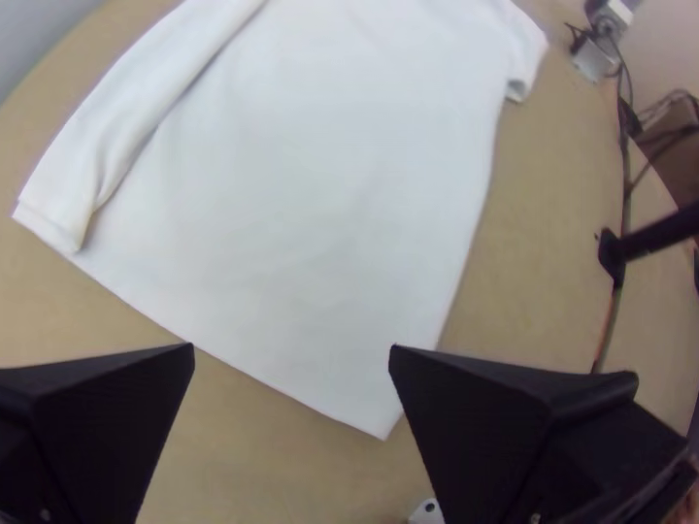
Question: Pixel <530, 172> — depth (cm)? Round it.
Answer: 29 cm.

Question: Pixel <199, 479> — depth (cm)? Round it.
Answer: 18 cm.

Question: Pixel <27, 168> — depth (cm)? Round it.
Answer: 21 cm.

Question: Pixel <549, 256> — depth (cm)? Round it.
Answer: 27 cm.

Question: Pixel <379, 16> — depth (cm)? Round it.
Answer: 32 cm.

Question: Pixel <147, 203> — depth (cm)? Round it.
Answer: 23 cm.

